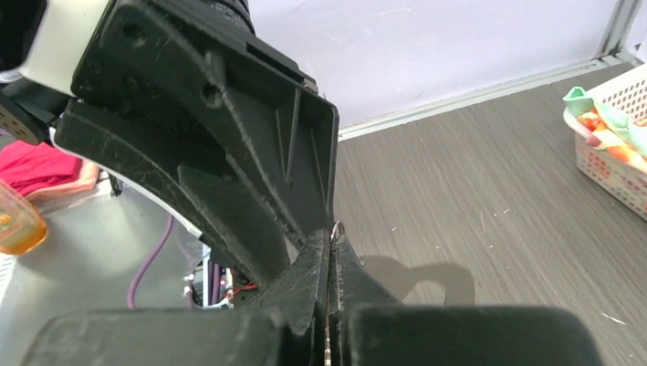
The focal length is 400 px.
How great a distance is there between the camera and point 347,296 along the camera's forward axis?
0.284 ft

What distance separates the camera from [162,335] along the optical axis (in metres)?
0.034

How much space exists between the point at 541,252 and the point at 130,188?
705 mm

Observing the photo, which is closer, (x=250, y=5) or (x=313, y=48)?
(x=250, y=5)

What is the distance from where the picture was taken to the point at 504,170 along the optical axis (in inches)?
24.31

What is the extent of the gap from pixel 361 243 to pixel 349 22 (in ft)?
1.219

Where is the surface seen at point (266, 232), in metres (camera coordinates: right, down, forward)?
(-0.026, 0.023, 0.186)

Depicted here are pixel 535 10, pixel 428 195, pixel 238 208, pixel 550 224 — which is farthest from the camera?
pixel 535 10

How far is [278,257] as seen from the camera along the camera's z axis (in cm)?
18.1

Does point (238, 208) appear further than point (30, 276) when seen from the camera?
No

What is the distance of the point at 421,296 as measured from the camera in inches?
20.06

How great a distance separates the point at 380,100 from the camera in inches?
31.54

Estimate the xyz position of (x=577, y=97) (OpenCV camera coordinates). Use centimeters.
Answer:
(33.5, -11.3, 50.9)

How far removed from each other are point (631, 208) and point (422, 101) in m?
0.421

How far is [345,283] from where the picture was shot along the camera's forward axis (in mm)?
95

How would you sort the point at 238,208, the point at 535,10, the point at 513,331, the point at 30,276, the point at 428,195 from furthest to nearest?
the point at 535,10, the point at 30,276, the point at 428,195, the point at 238,208, the point at 513,331

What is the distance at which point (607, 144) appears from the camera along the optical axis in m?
0.450

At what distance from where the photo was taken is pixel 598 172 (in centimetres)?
54.1

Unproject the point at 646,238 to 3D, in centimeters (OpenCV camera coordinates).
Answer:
(42.6, 7.3, 49.8)

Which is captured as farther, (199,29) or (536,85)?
(536,85)

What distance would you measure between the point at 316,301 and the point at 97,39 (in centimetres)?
13.6

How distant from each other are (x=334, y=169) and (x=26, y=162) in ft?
2.791

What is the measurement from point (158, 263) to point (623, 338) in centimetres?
63.9
